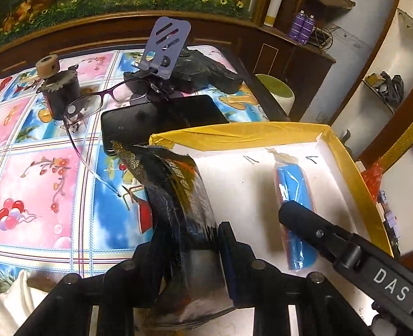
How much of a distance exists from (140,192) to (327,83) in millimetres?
1555

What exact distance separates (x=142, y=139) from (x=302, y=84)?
1.382 m

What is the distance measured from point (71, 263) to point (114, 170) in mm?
108

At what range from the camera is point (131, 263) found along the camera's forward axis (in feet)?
0.233

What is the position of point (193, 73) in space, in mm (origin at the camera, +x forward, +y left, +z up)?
(284, 18, 149)

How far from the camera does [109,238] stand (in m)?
0.153

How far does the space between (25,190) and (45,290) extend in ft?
0.384

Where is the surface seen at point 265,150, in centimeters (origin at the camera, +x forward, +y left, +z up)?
(23.4, -7.3, 2.2)

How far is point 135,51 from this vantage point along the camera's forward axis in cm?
37.9

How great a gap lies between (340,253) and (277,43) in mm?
1279

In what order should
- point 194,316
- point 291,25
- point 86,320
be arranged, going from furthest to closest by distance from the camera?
point 291,25 → point 194,316 → point 86,320

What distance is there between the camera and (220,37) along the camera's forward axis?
989 mm

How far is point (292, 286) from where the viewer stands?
65mm

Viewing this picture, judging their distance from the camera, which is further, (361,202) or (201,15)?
(201,15)

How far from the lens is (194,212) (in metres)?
0.106

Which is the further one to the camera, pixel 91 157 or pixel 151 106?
pixel 151 106

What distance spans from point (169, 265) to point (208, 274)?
0.021 m

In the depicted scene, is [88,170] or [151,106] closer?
[88,170]

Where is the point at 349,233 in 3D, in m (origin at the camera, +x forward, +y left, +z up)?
(0.079, -0.077, -0.033)

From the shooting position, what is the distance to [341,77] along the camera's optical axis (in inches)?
41.11

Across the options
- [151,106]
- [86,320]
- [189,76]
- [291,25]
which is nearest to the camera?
[86,320]

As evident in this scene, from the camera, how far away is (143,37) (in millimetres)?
875

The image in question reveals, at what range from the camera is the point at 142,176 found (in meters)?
0.124
